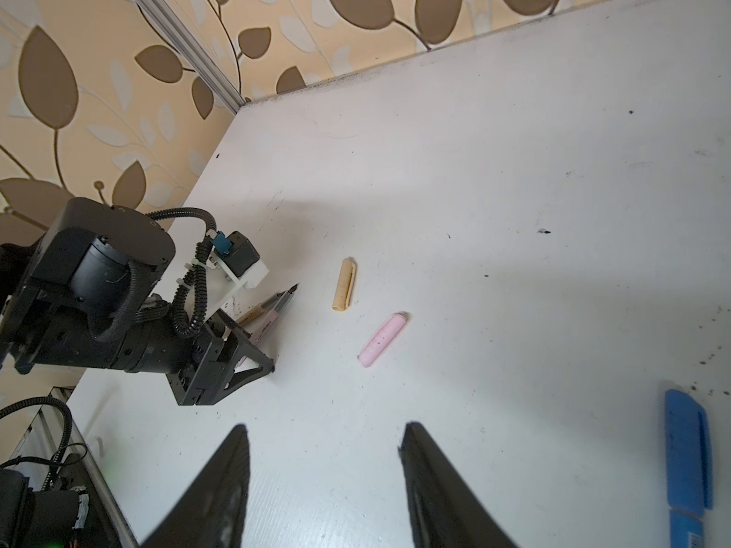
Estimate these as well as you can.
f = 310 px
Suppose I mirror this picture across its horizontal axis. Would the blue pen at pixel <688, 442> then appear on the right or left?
right

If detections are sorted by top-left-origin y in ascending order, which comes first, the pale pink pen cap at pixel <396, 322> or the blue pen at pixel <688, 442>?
the pale pink pen cap

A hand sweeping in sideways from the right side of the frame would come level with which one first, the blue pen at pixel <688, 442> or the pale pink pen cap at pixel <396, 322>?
the blue pen

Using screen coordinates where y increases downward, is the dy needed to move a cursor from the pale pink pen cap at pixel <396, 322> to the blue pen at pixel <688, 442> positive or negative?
positive

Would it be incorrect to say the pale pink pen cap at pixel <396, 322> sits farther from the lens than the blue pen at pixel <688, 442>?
no

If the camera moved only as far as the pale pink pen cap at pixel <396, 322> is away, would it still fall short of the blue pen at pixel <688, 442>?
no

